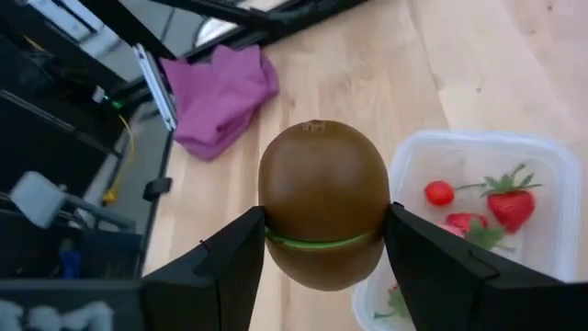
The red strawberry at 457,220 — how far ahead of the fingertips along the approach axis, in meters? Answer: Approximately 0.11 m.
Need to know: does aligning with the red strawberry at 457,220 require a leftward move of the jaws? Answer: No.
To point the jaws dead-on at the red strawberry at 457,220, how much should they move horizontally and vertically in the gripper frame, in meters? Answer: Right by 0.12 m, down by 0.07 m.
